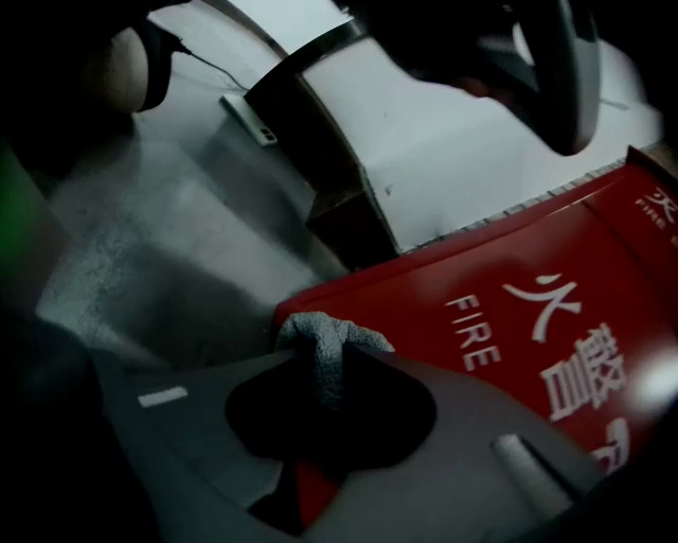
How far away does the spot at pixel (463, 267) sit from the point where this was shot?
Answer:
99mm
From the camera's point of view, which is nearer: the grey cloth at (322, 345) or the spot at pixel (392, 281)?
Answer:
the grey cloth at (322, 345)
In this picture, how far from the camera is the spot at pixel (344, 304)?
Answer:
140mm
If you measured from the camera, would the spot at pixel (280, 303) or the spot at pixel (434, 314) be closer?
Answer:
the spot at pixel (434, 314)
Any idea how far the spot at pixel (434, 314) is from the grey cloth at (322, 345)?
Answer:
74mm
What margin of depth does the spot at pixel (314, 279) have over the spot at pixel (440, 260)?
Answer:
181mm
